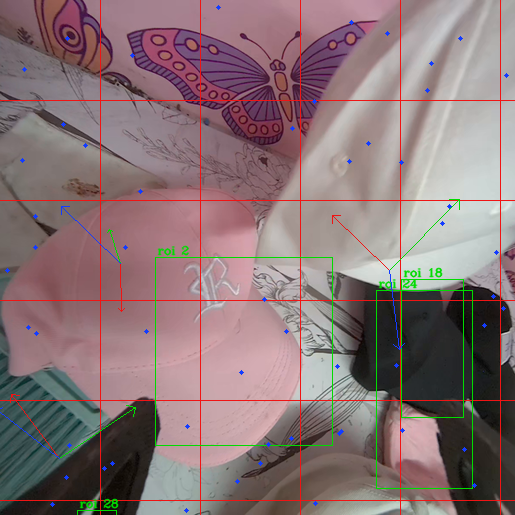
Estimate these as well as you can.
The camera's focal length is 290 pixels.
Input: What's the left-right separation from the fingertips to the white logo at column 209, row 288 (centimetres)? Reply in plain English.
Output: Close to 6.6 centimetres left.
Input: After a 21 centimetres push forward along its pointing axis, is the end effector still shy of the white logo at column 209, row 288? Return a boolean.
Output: False
